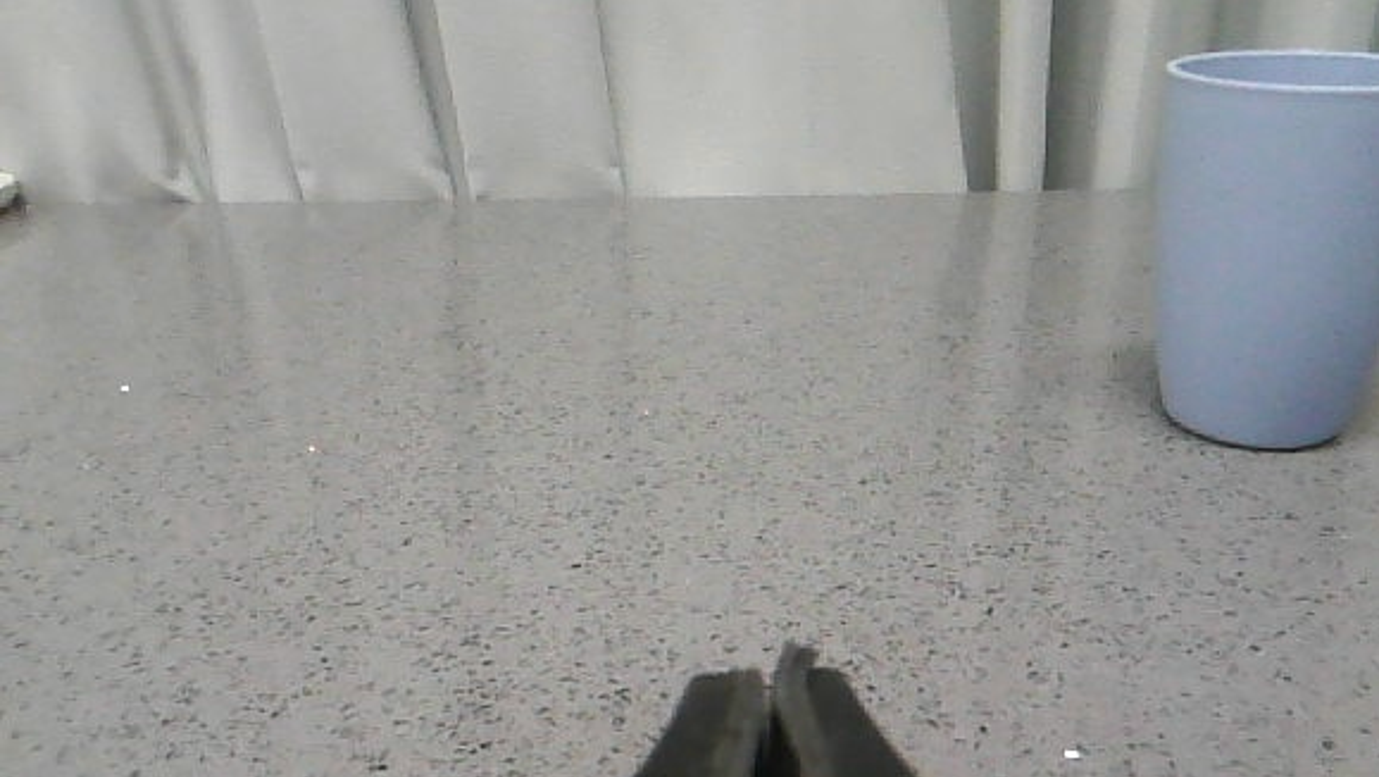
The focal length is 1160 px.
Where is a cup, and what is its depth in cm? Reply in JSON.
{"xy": [1299, 158], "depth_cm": 30.3}
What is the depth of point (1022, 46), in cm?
63.9
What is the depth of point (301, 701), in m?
0.248
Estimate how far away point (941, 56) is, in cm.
63.9
